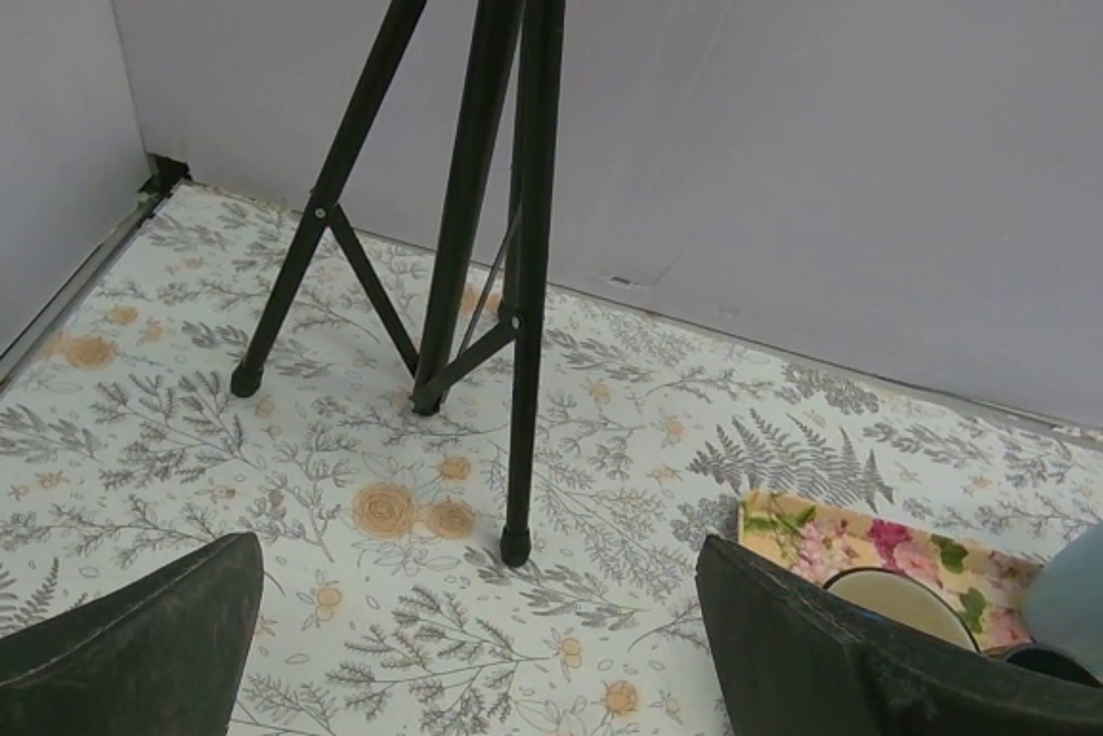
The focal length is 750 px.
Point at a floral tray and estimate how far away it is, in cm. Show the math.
Position in the image: (815, 540)
Opposite edges: (741, 520), (1016, 608)
Apparent size = √((1016 - 741)² + (608 - 520)²) = 289 px
Actual size ≈ 19.3 cm
Depth = focal length × actual size / apparent size = 750 × 19.3 / 289 = 50.1 cm
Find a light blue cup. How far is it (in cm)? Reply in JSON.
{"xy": [1069, 601], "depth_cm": 45.1}
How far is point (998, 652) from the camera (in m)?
0.395
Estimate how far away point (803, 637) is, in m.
0.102
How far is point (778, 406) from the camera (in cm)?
57.2
